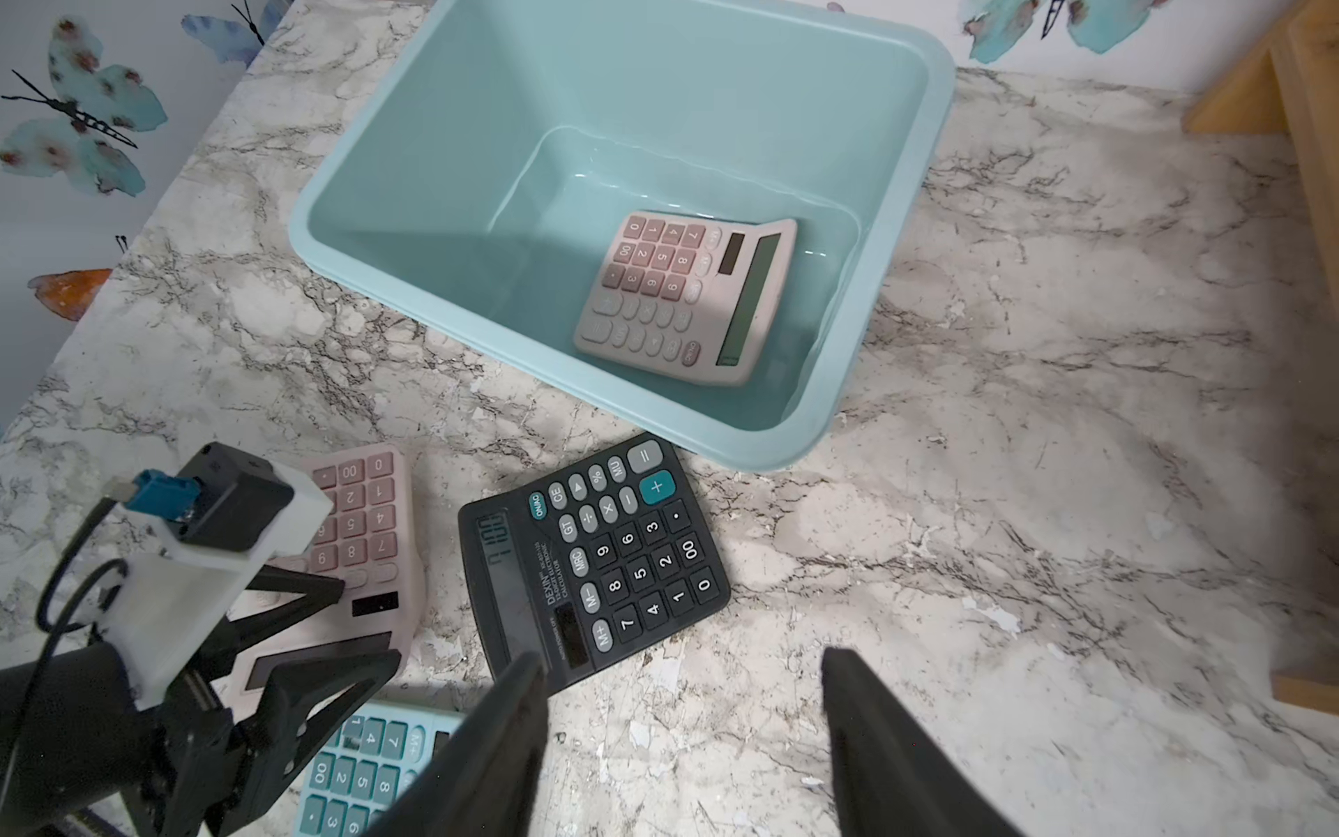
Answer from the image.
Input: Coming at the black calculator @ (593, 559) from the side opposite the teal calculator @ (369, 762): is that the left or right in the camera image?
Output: Right
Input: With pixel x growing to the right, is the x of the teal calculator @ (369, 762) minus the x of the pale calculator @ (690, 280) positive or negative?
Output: Negative
